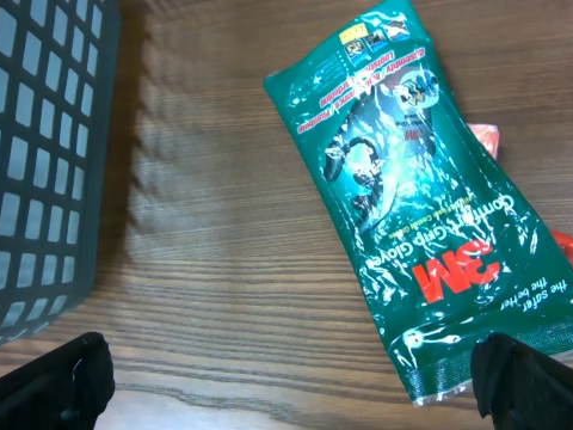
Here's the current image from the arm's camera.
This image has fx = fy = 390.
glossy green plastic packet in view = YES.
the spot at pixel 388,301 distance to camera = 29 cm.
